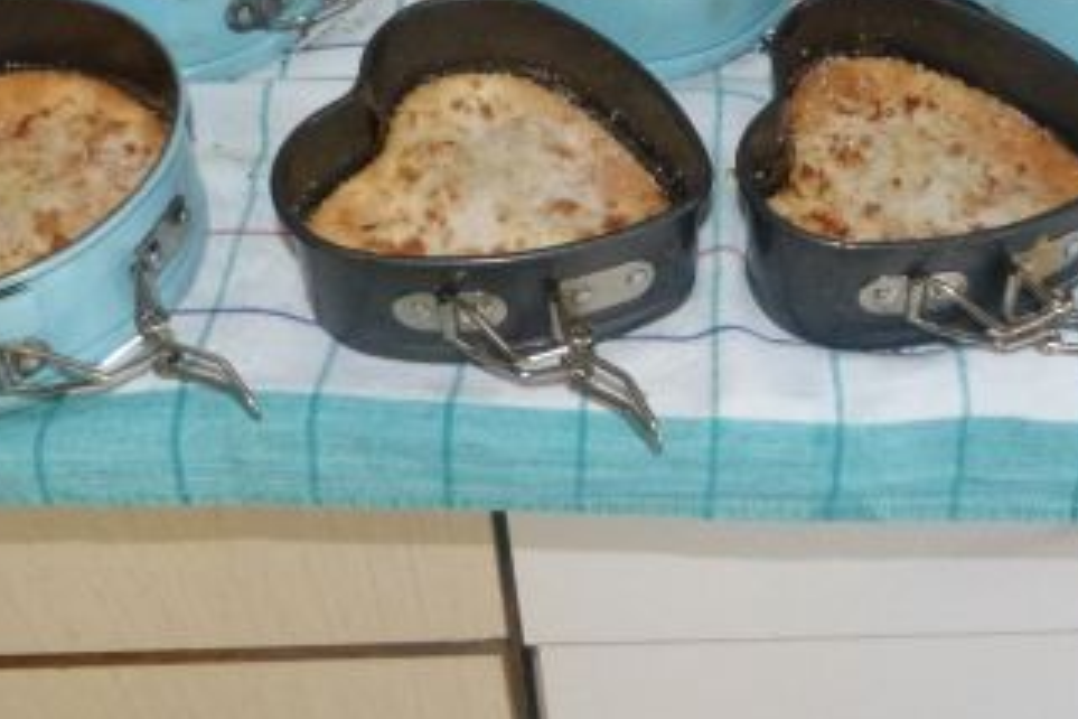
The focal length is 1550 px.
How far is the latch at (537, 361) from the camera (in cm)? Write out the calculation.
Edges: (412, 307), (659, 426)
Actual size ≈ 7.2 cm
Size in the image = sqrt((659 - 412)^2 + (426 - 307)^2) = 274 px
Depth = focal length * actual size / size in the image = 1550 * 7.2 / 274 = 40.7 cm
